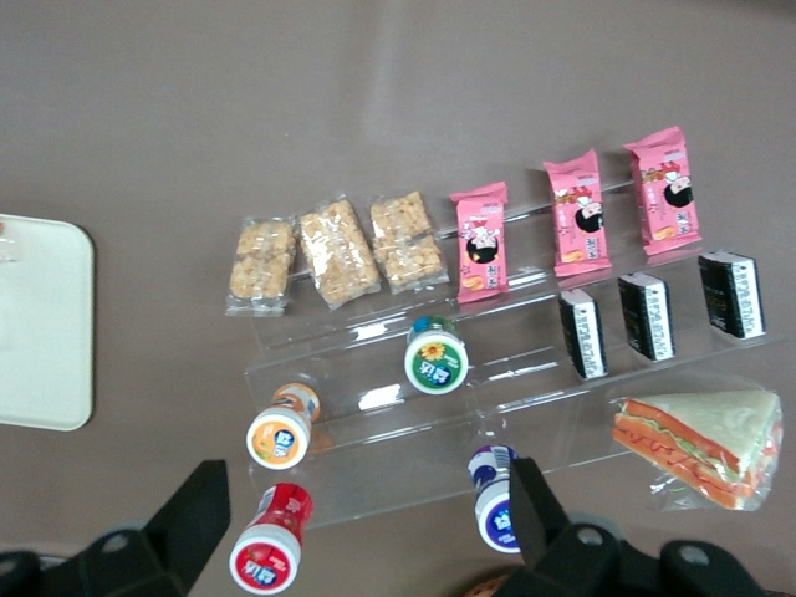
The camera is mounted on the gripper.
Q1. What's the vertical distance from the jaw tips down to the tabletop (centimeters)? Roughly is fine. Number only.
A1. 43

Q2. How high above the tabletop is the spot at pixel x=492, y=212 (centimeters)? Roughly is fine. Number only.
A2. 7

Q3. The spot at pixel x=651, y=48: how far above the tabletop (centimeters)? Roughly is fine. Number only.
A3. 0

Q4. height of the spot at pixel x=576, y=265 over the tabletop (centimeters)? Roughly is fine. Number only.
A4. 5

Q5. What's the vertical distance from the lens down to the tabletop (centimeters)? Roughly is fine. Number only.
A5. 57

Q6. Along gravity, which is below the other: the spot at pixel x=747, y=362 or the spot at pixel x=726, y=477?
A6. spot at pixel x=747, y=362

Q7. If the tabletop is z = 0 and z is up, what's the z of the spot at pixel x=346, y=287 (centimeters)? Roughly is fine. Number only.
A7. 5

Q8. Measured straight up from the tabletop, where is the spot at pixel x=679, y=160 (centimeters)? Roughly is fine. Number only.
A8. 6

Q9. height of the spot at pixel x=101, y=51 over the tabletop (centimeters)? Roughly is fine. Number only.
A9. 0

